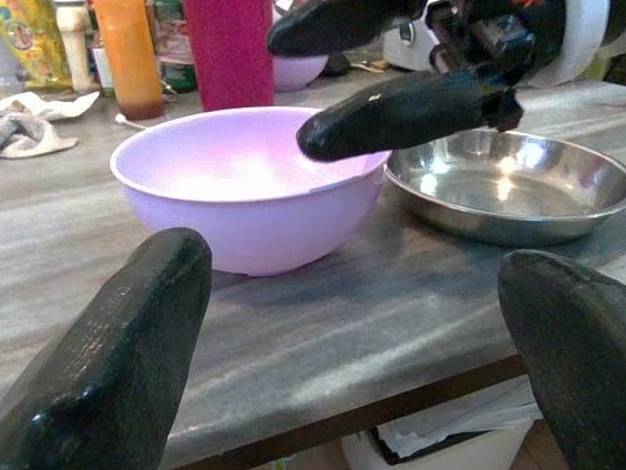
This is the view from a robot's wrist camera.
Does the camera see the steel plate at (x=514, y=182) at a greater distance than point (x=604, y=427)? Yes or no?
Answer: yes
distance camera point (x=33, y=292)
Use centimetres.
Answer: 23.3 cm
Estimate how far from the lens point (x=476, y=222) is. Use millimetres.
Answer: 244 mm
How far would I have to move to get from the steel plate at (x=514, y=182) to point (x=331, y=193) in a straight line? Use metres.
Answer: 0.185 m
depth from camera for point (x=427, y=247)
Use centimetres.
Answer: 25.9 cm
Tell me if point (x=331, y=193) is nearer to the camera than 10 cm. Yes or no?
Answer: no
